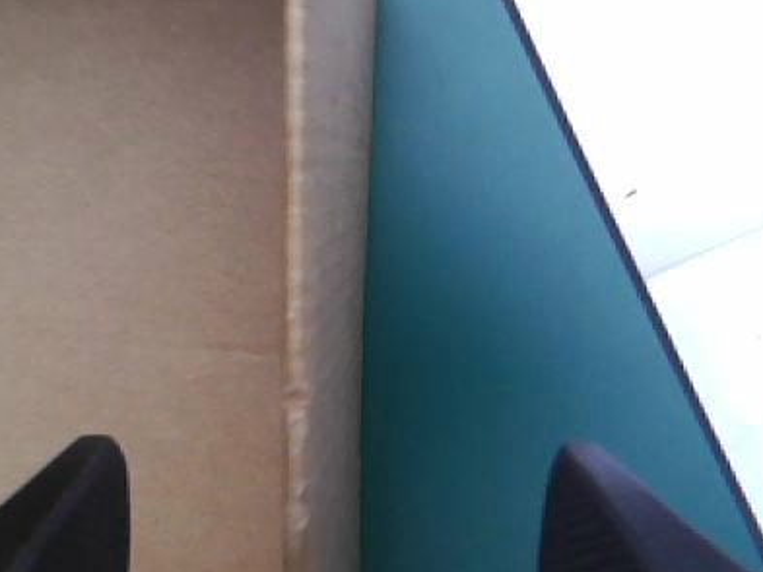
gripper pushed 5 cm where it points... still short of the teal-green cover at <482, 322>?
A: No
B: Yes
B

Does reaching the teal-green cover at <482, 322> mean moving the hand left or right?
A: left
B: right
B

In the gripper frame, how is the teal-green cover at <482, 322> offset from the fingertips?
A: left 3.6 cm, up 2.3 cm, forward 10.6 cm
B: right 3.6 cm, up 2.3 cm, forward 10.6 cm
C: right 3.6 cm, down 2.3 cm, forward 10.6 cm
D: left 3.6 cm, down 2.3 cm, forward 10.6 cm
C

